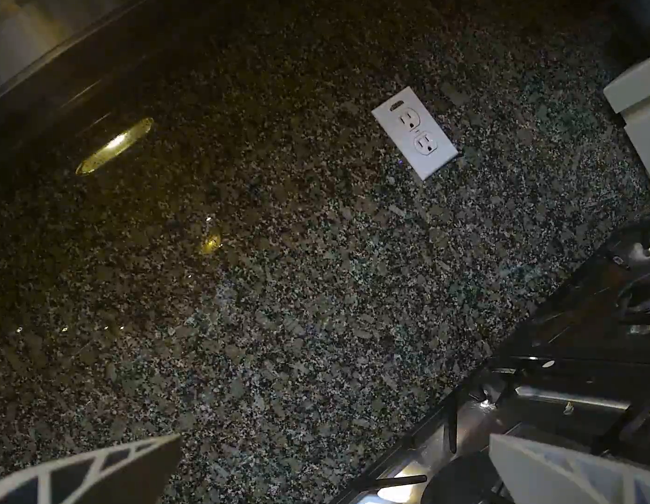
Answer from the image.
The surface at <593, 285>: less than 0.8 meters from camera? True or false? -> true
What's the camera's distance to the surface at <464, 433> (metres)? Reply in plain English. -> 0.431 meters or so.
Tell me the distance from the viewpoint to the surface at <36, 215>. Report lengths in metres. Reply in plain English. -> Its depth is about 0.506 meters.
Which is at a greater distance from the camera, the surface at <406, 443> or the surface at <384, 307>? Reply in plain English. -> My answer is the surface at <384, 307>.
